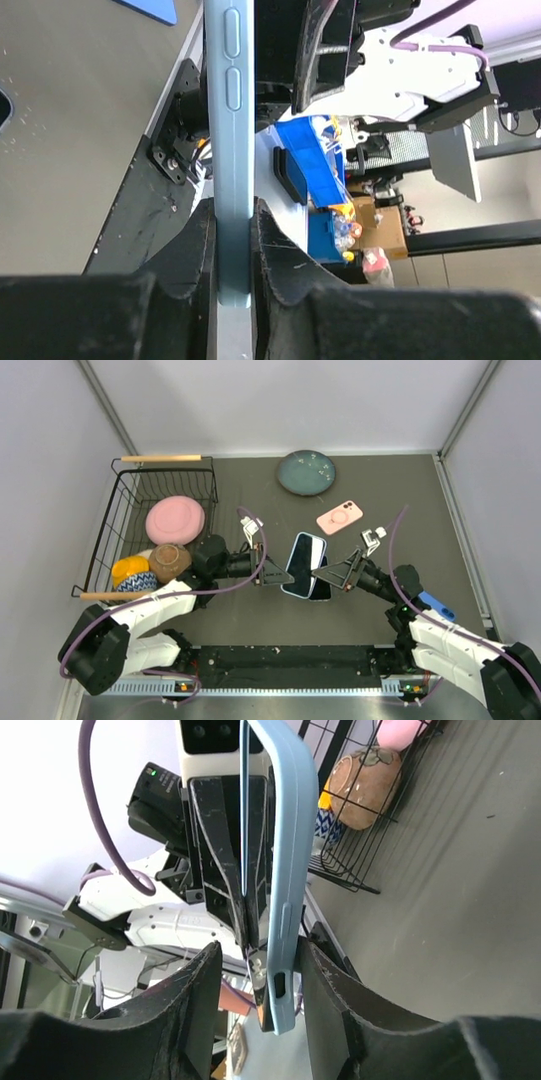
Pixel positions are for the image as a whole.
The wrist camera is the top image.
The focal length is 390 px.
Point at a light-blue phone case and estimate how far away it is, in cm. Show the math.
Location: (230, 38)
Edges: (209, 112), (254, 112)
Apparent span = 254 − 209 = 45 px
True span ≈ 1.2 cm
Distance = focal length × true span ÷ apparent span = 390 × 1.2 ÷ 45 = 10.4 cm
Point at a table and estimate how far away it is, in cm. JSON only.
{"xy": [59, 177], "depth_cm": 32.5}
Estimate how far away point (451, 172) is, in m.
1.018
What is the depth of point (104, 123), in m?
0.390
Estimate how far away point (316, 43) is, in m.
0.182
